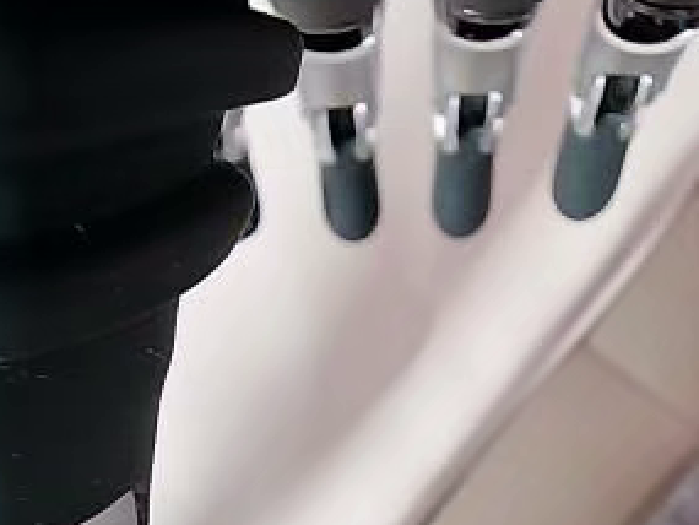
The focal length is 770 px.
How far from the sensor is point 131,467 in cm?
6.2

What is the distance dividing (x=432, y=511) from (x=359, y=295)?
13.8 centimetres

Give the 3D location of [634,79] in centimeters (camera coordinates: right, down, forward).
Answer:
(5.9, -3.7, 17.0)

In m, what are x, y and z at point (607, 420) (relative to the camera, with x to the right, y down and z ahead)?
(0.130, 0.079, 0.378)

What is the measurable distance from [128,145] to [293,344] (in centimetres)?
25.9

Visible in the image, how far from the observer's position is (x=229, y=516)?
0.328 metres

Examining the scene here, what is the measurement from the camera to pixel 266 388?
0.310 meters

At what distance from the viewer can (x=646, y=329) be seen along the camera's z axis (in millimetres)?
377

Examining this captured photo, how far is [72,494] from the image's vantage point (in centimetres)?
5.8

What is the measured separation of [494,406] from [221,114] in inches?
12.74

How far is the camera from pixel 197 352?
11.75 inches

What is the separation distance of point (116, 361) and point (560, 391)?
13.89 inches

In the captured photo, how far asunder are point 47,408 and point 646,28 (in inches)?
5.54

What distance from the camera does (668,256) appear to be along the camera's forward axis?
37.7cm

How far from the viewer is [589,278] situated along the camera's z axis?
0.363 meters

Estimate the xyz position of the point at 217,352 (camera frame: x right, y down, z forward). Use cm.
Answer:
(-5.2, 3.5, 30.1)

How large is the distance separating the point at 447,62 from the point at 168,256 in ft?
0.401

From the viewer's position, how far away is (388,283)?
32.1 cm
